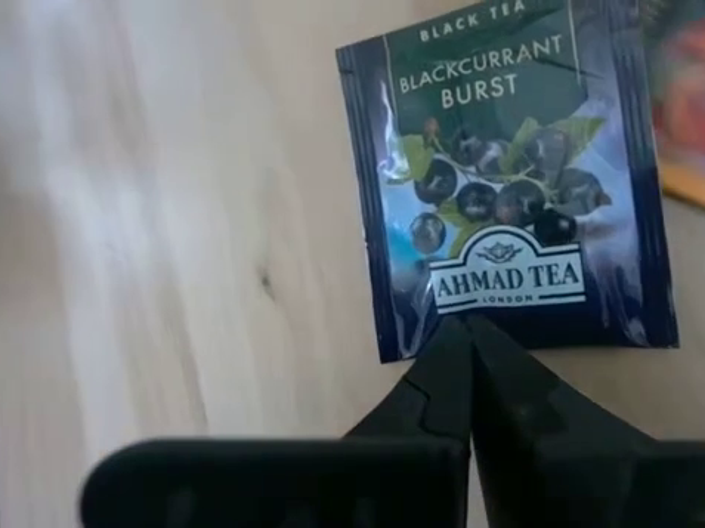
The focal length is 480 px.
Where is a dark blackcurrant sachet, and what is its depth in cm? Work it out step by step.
Location: (497, 104)
Endpoints: (360, 200), (655, 164)
Size in pixels = sqrt((655 - 360)**2 + (200 - 164)**2) = 297 px
True size ~ 5.8 cm
Depth = focal length * true size / size in pixels = 480 * 5.8 / 297 = 9.4 cm
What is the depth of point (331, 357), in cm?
10.6
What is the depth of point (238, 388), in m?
0.113
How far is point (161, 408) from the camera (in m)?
0.120
